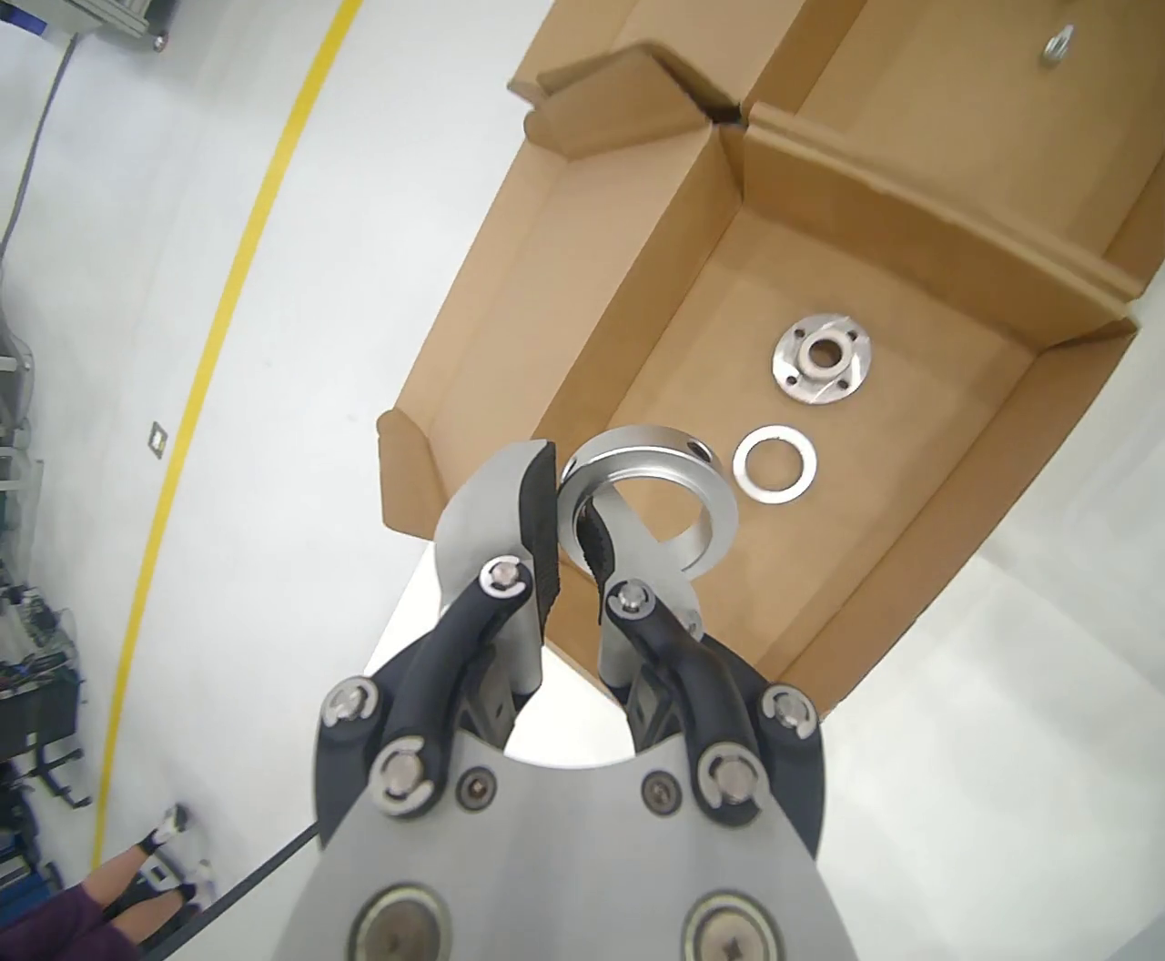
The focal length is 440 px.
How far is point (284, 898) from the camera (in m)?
0.46
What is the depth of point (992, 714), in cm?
24.9
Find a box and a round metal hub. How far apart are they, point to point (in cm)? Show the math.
Box: at (633, 278), depth ~ 26.2 cm
Round metal hub: at (823, 355), depth ~ 26.5 cm
Difference across the image ~ 12.7 cm
Depth difference = 26.5 - 26.2 = 0.3 cm
Straight-line distance = sqrt(difference across the image**2 + depth difference**2) = sqrt(12.7**2 + 0.3**2) = 12.7 cm
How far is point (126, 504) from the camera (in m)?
1.79
